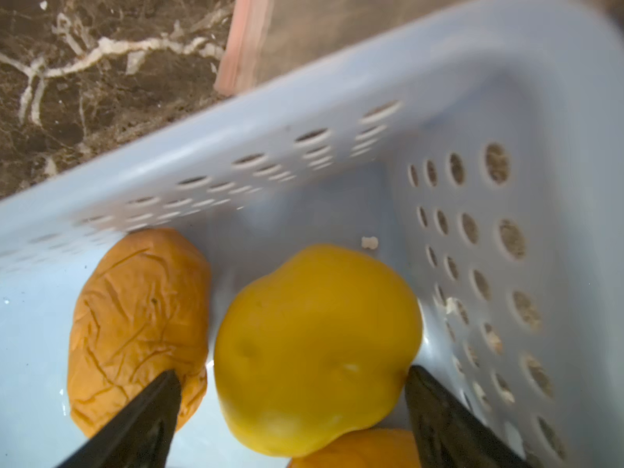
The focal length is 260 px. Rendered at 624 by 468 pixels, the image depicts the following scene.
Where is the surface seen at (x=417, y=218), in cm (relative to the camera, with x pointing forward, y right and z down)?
(10.5, 4.0, -0.5)

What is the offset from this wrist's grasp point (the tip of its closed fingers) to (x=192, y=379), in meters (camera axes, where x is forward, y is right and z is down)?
(0.004, -0.040, 0.003)

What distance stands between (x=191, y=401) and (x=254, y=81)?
0.435 feet

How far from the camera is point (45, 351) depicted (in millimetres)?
150

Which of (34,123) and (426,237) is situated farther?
(34,123)

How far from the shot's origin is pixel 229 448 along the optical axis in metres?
0.15

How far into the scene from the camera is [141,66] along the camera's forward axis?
12.3cm

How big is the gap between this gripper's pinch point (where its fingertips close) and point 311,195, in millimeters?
73

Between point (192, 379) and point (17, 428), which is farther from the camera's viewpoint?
point (17, 428)

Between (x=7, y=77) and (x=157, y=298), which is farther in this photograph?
(x=7, y=77)

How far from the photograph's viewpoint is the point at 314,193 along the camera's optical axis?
0.12m

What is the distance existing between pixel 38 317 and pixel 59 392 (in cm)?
4.8

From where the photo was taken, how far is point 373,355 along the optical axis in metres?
0.08

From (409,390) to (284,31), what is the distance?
14.7 centimetres

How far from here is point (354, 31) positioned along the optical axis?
115mm

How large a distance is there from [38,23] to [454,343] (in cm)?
24.3

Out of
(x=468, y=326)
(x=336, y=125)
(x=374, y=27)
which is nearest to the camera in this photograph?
(x=336, y=125)

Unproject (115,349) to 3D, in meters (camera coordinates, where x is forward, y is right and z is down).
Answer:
(0.090, -0.072, 0.039)

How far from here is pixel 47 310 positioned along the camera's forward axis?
14.5 centimetres

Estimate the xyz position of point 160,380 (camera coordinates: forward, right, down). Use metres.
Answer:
(0.081, -0.049, 0.044)

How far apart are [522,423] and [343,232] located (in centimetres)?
8.2

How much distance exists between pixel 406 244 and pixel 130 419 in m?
0.12

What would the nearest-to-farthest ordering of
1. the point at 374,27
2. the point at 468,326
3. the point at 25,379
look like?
the point at 468,326 → the point at 374,27 → the point at 25,379

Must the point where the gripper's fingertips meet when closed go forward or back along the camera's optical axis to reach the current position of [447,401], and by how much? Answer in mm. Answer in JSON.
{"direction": "back", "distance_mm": 17}

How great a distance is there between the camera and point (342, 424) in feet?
0.27

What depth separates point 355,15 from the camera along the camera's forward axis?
11.4cm

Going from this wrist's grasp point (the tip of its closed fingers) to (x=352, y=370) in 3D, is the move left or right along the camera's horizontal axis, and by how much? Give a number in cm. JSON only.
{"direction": "right", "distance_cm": 1.9}
